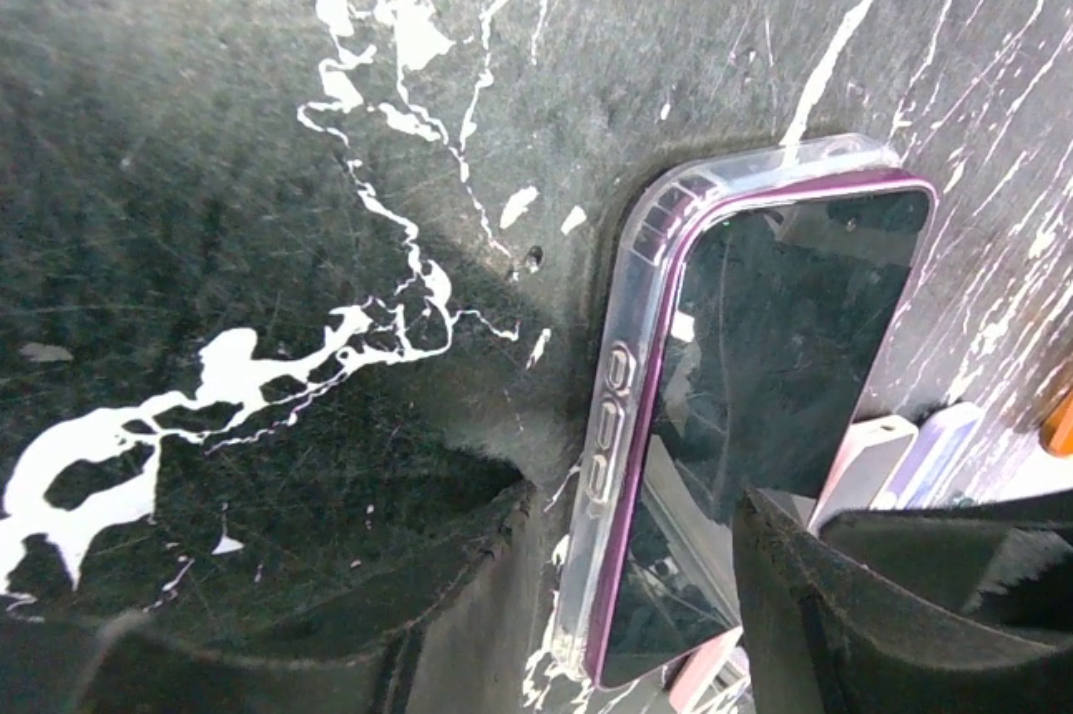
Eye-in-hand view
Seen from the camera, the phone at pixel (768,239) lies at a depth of 5 in.
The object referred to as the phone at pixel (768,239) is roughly 5 in long.
